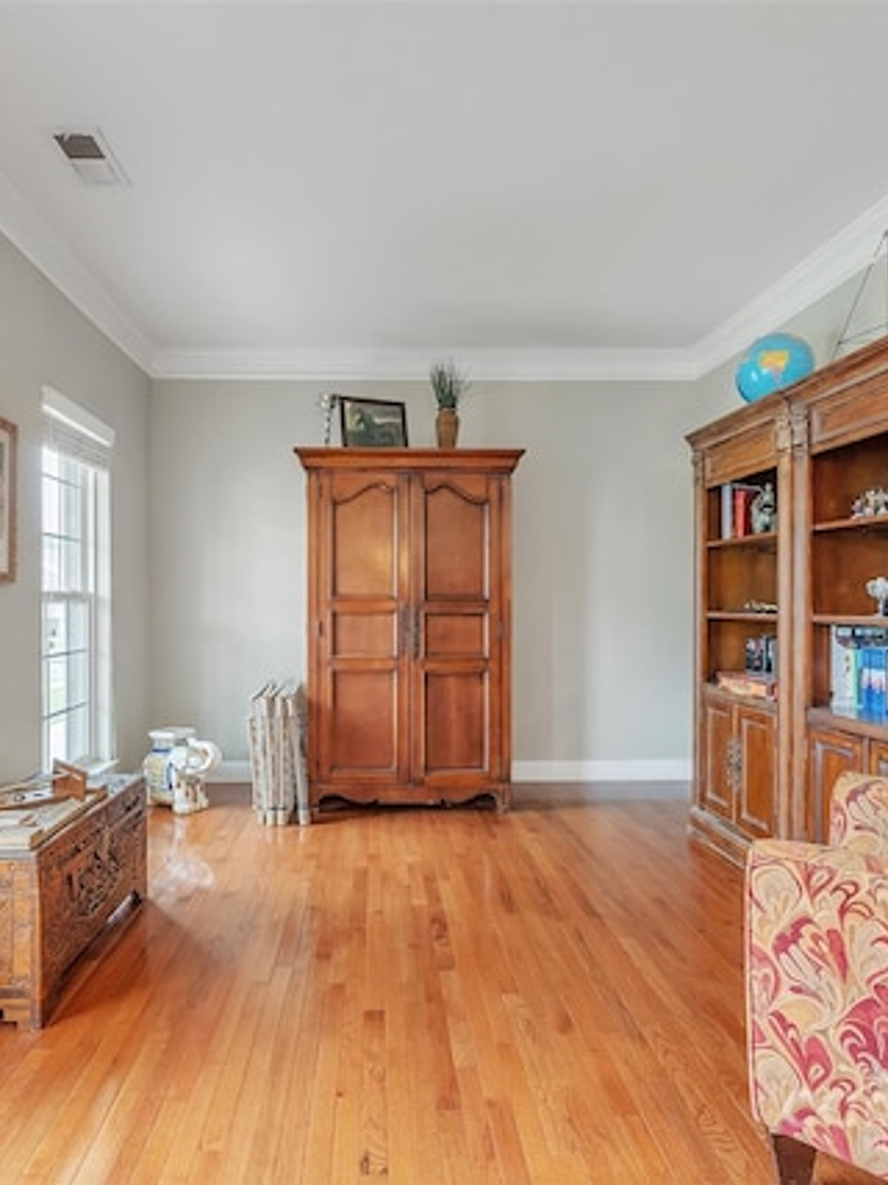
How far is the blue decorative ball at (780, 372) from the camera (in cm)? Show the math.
Opposite edges: (735, 386), (811, 348)
Physical size ≈ 35.4 cm
Size in pixels = √((811 - 735)² + (386 - 348)²) = 85 px
Focal length ≈ 740 px
Depth = focal length × physical size / size in pixels = 740 × 35.4 / 85 = 308.2 cm
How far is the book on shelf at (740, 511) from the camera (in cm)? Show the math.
Opposite edges: (743, 482), (743, 537)
Physical size ≈ 25.4 cm
Size in pixels = 537 - 482 = 55 px
Depth = focal length × physical size / size in pixels = 740 × 25.4 / 55 = 341.7 cm
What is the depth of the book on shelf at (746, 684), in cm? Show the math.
Opposite edges: (716, 682), (776, 687)
Physical size ≈ 27.0 cm
Size in pixels = √((776 - 716)² + (687 - 682)²) = 60 px
Depth = focal length × physical size / size in pixels = 740 × 27.0 / 60 = 333.0 cm
